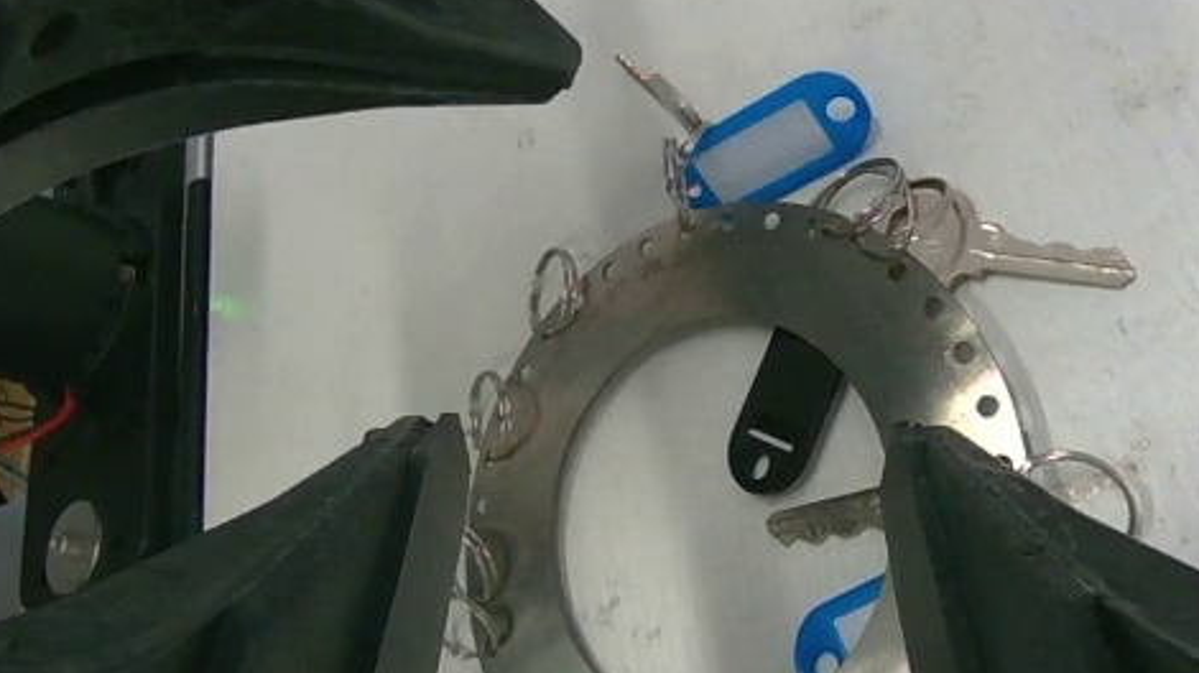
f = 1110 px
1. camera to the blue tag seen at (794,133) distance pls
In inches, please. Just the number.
9.9
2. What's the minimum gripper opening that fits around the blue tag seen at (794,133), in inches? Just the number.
0.8
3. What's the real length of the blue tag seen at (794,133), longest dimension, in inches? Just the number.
1.8
